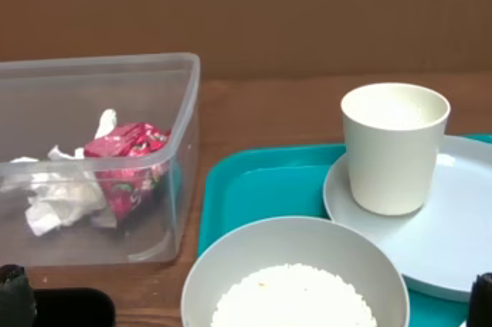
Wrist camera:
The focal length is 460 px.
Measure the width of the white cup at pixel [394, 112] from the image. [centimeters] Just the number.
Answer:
6.3
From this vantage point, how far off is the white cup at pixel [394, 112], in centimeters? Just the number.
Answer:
36.2
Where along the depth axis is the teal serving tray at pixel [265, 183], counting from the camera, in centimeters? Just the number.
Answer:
41.1
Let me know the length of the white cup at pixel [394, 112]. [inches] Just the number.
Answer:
4.0
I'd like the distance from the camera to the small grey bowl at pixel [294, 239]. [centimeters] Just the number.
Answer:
30.0
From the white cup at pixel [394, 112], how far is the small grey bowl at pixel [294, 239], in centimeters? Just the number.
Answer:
13.5
